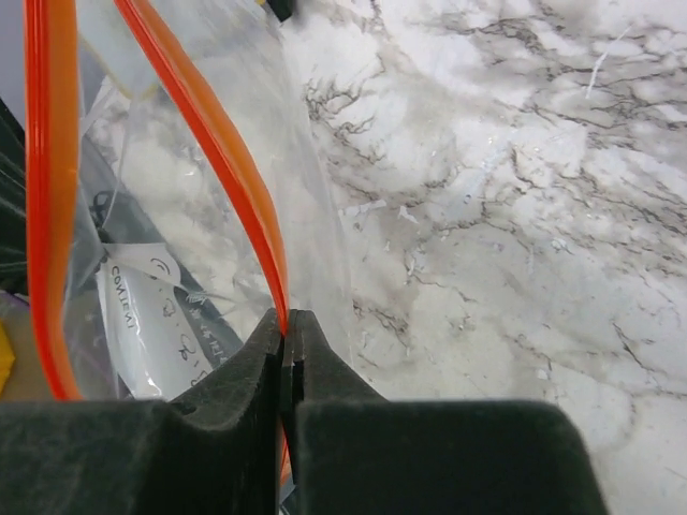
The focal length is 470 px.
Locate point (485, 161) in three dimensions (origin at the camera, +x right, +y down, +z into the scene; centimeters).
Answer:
(8.8, -6.0, 29.7)

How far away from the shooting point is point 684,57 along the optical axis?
0.245 meters

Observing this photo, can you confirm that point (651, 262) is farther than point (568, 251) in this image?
No

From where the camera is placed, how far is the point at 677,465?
9.05 inches

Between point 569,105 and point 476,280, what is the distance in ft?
0.370

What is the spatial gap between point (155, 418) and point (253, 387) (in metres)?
0.052

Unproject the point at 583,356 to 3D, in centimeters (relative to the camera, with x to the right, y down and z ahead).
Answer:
(12.8, 5.3, 25.7)

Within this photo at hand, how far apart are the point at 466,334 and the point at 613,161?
0.411 feet

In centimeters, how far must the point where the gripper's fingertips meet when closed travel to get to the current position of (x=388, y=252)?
18.9

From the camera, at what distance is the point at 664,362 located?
23.7 centimetres

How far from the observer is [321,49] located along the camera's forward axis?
15.01 inches

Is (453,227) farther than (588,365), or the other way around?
(453,227)

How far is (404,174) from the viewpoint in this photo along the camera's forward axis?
1.078 ft

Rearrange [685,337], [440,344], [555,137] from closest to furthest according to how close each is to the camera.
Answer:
[685,337], [555,137], [440,344]

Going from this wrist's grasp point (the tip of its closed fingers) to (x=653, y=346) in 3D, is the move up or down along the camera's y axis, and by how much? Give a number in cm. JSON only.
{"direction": "down", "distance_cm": 2.5}

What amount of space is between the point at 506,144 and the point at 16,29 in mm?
589

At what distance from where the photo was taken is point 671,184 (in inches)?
9.53

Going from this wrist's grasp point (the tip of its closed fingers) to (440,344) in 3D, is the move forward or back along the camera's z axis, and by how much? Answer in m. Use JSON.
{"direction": "forward", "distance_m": 0.153}

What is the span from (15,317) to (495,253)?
738 mm

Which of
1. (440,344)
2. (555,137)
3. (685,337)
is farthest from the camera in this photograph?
(440,344)

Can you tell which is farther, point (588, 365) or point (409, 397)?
point (409, 397)

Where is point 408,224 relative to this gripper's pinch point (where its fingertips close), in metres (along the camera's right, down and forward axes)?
(0.061, -0.042, 0.174)

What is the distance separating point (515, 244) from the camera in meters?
0.282

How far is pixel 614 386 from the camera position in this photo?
0.812ft

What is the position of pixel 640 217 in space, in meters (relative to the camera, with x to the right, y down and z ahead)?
(0.152, -0.021, 0.248)

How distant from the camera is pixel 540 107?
0.922ft

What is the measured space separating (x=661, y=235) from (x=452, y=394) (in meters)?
0.143
